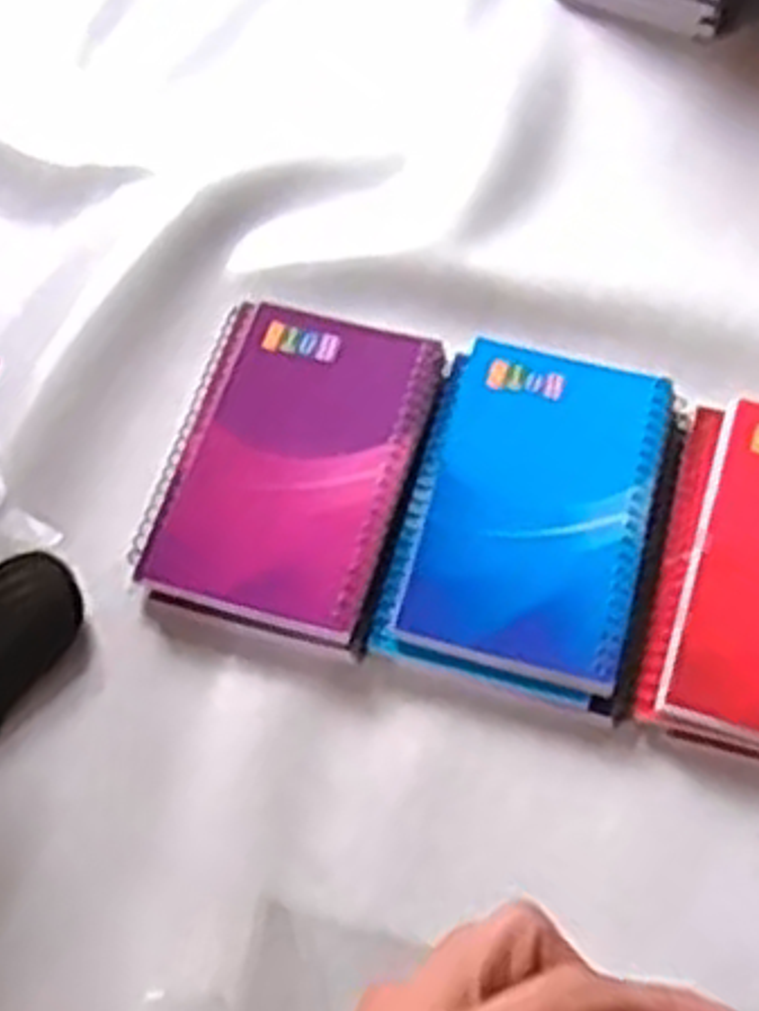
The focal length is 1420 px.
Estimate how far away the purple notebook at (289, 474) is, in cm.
56.1
